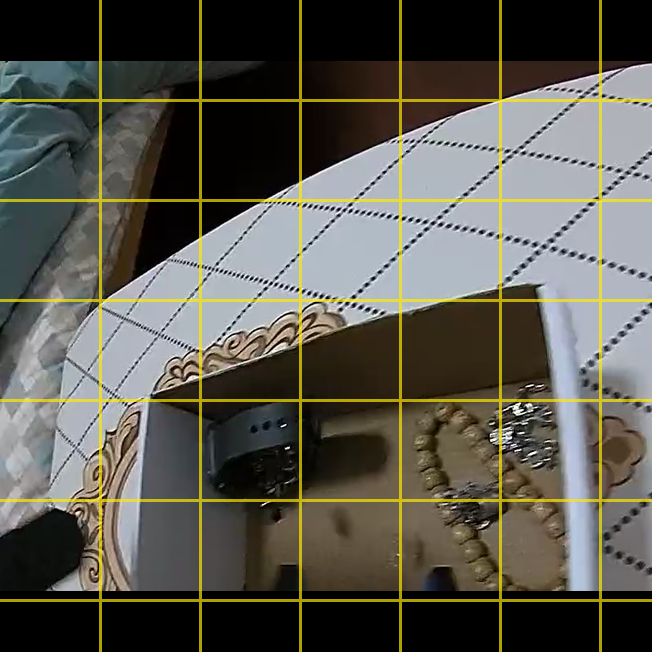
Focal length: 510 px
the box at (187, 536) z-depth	8.4 in
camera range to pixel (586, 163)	9.0 in
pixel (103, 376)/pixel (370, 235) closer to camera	pixel (370, 235)
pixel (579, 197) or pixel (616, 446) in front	pixel (616, 446)
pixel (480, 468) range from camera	7.6 in
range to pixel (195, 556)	8.4 in
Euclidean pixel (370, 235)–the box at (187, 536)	7.3 in
